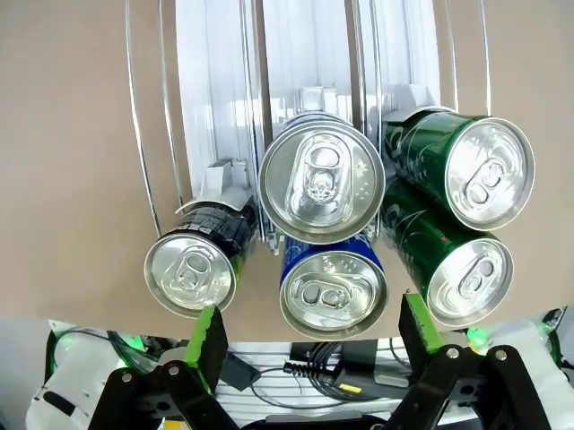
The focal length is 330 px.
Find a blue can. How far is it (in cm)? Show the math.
Pixel: (334, 296)
Opposite edges: (281, 291), (385, 284)
Apparent span = √((385 − 281)² + (291 − 284)²) = 104 px
Real span ≈ 4.9 cm
Distance from the camera = focal length × real span / apparent span = 330 × 4.9 / 104 = 15.5 cm
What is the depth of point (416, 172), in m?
0.166
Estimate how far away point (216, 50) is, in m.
0.232
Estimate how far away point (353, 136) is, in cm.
12.2
